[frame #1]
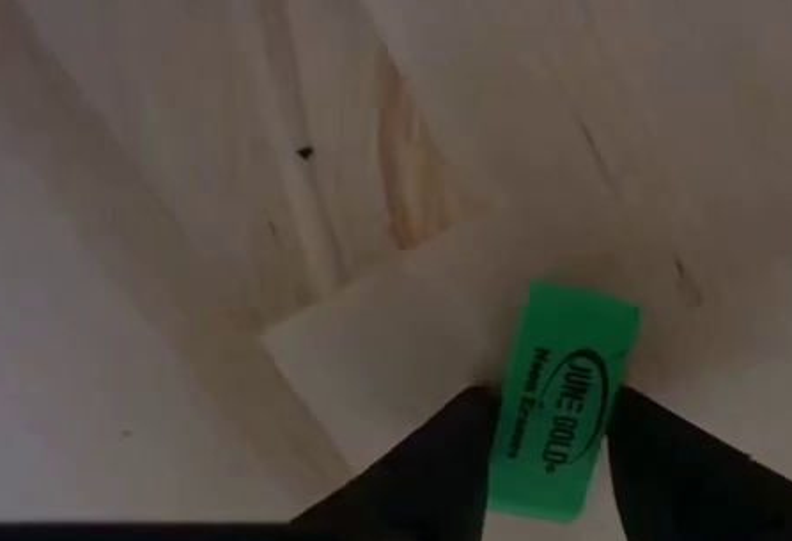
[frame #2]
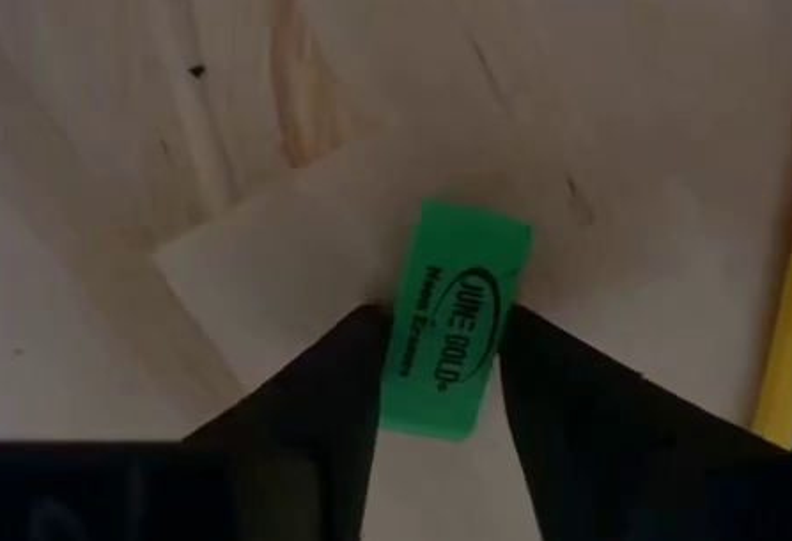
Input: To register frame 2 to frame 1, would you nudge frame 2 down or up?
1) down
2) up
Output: 1
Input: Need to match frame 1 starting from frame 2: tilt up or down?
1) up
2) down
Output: 1
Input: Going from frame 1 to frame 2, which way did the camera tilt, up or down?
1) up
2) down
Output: 2
